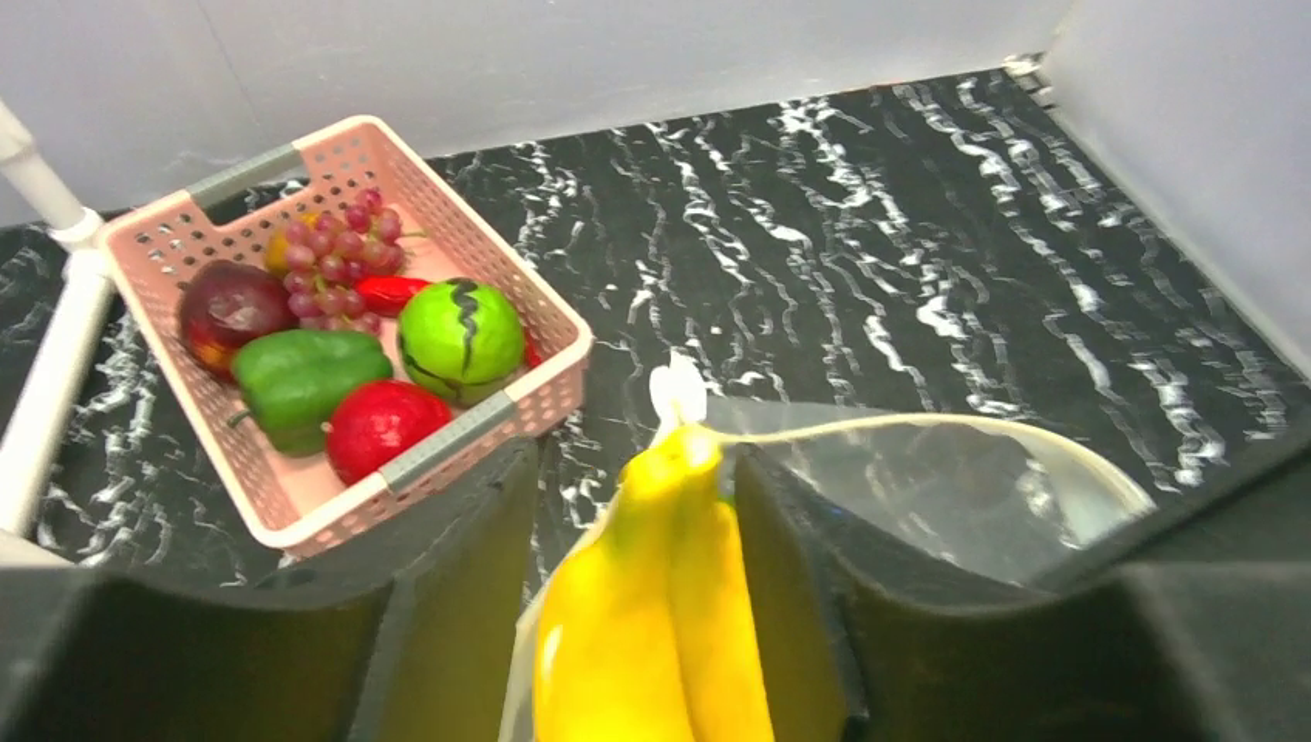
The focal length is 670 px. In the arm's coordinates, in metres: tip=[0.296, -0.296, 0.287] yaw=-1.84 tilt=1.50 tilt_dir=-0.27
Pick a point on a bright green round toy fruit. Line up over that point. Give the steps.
Bright green round toy fruit: at (456, 323)
Going straight down, the gripper lands at: (632, 691)
Gap right in the picture ≈ -0.110 m
Gap up in the picture ≈ 0.192 m
Picture right, in the arm's axes = (cos(yaw), sin(yaw)) = (cos(-1.84), sin(-1.84)) = (-0.266, -0.964)
Picture up, in the arm's axes = (-sin(yaw), cos(yaw)) = (0.964, -0.266)
Move = gap right × picture right + gap up × picture up = -0.110 × (-0.266, -0.964) + 0.192 × (0.964, -0.266) = (0.214, 0.055) m
New position = tip + move = (0.296, -0.296) + (0.214, 0.055) = (0.510, -0.241) m
Distance to move = √(0.214² + 0.055²) = 0.221 m
Lined up already (within 0.02 m)? 0.221 ≥ 0.02, so no
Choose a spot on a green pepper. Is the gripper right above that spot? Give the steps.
Green pepper: at (302, 367)
Going straight down, the gripper lands at: (632, 691)
Gap right in the picture ≈ -0.203 m
Gap up in the picture ≈ 0.167 m
Picture right, in the arm's axes = (cos(yaw), sin(yaw)) = (cos(-1.84), sin(-1.84)) = (-0.266, -0.964)
Picture up, in the arm's axes = (-sin(yaw), cos(yaw)) = (0.964, -0.266)
Move = gap right × picture right + gap up × picture up = -0.203 × (-0.266, -0.964) + 0.167 × (0.964, -0.266) = (0.215, 0.151) m
New position = tip + move = (0.296, -0.296) + (0.215, 0.151) = (0.511, -0.145) m
Distance to move = √(0.215² + 0.151²) = 0.263 m
Lined up (within 0.02 m)? 0.263 ≥ 0.02, so no
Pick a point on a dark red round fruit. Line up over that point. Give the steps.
Dark red round fruit: at (388, 416)
Going straight down, the gripper lands at: (632, 691)
Gap right in the picture ≈ -0.142 m
Gap up in the picture ≈ 0.131 m
Picture right, in the arm's axes = (cos(yaw), sin(yaw)) = (cos(-1.84), sin(-1.84)) = (-0.266, -0.964)
Picture up, in the arm's axes = (-sin(yaw), cos(yaw)) = (0.964, -0.266)
Move = gap right × picture right + gap up × picture up = -0.142 × (-0.266, -0.964) + 0.131 × (0.964, -0.266) = (0.164, 0.102) m
New position = tip + move = (0.296, -0.296) + (0.164, 0.102) = (0.460, -0.194) m
Distance to move = √(0.164² + 0.102²) = 0.193 m
Lined up already (within 0.02 m)? 0.193 ≥ 0.02, so no
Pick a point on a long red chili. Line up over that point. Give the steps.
Long red chili: at (384, 289)
Going straight down, the gripper lands at: (632, 691)
Gap right in the picture ≈ -0.184 m
Gap up in the picture ≈ 0.260 m
Picture right, in the arm's axes = (cos(yaw), sin(yaw)) = (cos(-1.84), sin(-1.84)) = (-0.266, -0.964)
Picture up, in the arm's axes = (-sin(yaw), cos(yaw)) = (0.964, -0.266)
Move = gap right × picture right + gap up × picture up = -0.184 × (-0.266, -0.964) + 0.260 × (0.964, -0.266) = (0.300, 0.108) m
New position = tip + move = (0.296, -0.296) + (0.300, 0.108) = (0.596, -0.188) m
Distance to move = √(0.300² + 0.108²) = 0.319 m
Lined up already (within 0.02 m)? 0.319 ≥ 0.02, so no
